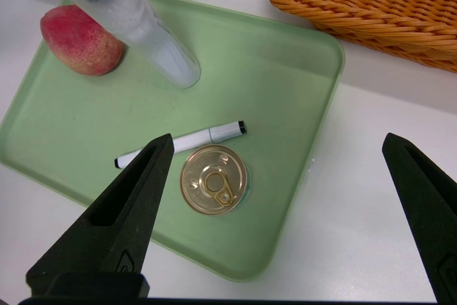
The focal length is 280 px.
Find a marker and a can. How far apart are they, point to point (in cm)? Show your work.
Marker: pixel (192, 141), depth: about 29.0 cm
Can: pixel (213, 180), depth: about 25.9 cm
Gap in the image plane: about 4.6 cm
Depth gap = 29.0 - 25.9 = 3.1 cm
Straight-line distance = sqrt(gap in the image plane^2 + depth gap^2) = sqrt(4.6^2 + 3.1^2) = 5.5 cm
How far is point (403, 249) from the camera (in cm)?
24.9
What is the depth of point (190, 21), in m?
0.336
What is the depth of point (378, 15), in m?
0.200
